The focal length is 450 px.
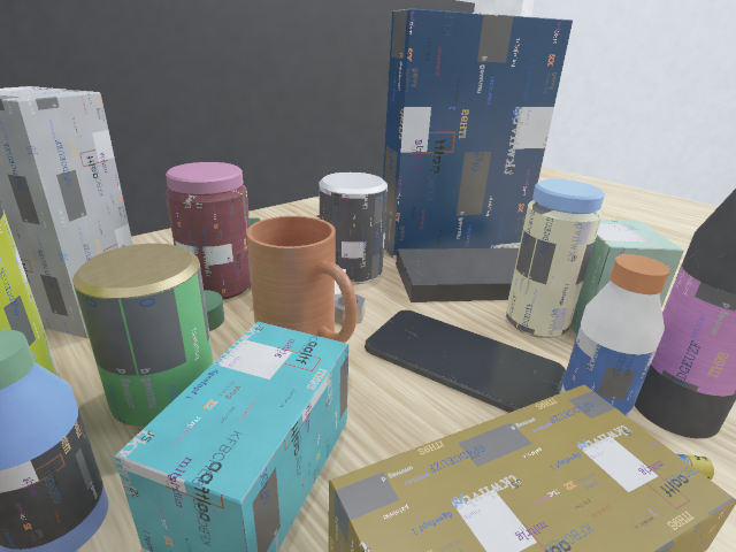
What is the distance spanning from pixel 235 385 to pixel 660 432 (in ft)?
0.984

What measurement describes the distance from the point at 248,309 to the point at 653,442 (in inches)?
13.77

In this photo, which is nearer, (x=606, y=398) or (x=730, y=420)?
(x=606, y=398)

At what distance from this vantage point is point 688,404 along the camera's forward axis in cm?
31.5

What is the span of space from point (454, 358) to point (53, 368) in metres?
0.286

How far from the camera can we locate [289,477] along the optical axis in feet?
0.775

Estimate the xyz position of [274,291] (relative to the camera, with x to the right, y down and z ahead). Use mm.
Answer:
(-72, 12, 350)

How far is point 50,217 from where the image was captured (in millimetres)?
349

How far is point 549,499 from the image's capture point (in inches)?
7.66

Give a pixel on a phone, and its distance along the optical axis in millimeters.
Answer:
[466,361], 380 millimeters

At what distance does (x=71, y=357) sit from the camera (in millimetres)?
377

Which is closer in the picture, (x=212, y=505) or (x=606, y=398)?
(x=212, y=505)

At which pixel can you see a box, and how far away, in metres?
[59,192], 0.351 metres

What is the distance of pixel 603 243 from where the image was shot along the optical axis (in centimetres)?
39.3

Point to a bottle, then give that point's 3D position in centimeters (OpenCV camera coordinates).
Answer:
(620, 332), at (15.7, 3.5, 28.2)

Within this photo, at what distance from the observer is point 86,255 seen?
15.15 inches

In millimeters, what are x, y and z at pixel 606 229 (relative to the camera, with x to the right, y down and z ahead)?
(220, -43, 418)

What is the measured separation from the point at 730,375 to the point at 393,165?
0.372 metres

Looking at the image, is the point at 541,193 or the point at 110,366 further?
the point at 541,193

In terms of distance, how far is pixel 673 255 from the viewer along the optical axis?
1.261 ft
